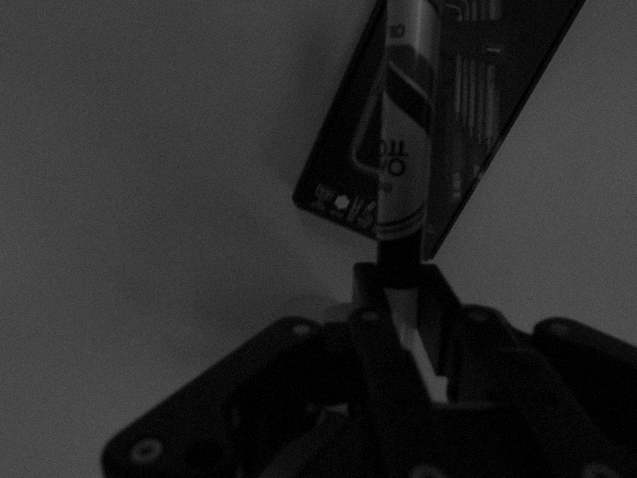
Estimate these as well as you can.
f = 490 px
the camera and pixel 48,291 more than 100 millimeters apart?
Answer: Yes.
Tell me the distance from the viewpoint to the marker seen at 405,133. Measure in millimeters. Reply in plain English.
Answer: I'd estimate 143 millimeters.
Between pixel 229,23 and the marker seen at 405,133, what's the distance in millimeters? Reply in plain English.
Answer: Around 185 millimeters.
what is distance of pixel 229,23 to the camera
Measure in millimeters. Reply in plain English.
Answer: I'd estimate 282 millimeters.
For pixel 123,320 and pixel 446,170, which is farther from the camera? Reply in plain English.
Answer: Probably pixel 123,320.
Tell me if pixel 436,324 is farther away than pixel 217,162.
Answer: No.
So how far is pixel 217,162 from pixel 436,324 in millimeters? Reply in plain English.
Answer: About 210 millimeters.
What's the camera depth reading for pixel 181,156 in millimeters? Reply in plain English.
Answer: The depth is 311 millimeters.
